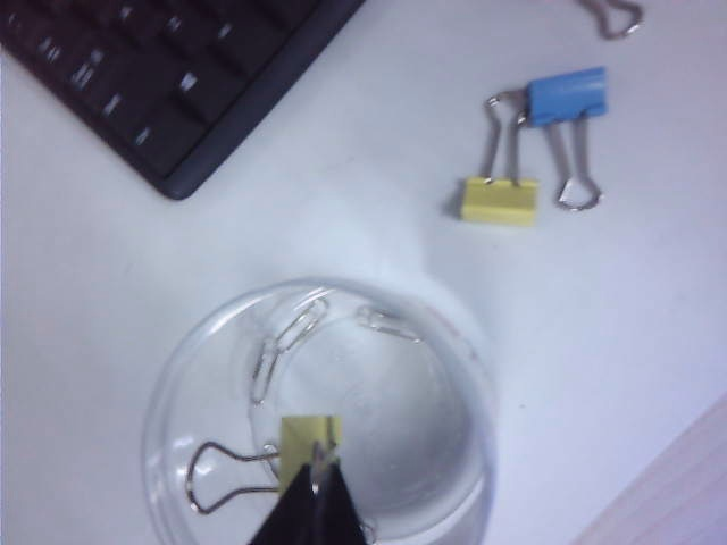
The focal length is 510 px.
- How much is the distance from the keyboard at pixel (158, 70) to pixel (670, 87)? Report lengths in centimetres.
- 19.0 cm
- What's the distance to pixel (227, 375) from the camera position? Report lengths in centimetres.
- 21.6 cm
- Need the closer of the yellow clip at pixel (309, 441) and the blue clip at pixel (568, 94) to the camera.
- the yellow clip
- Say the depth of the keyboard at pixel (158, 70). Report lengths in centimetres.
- 20.2 cm
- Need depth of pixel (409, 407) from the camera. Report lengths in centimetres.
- 19.8 cm
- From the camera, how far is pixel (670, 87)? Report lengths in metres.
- 0.182 m
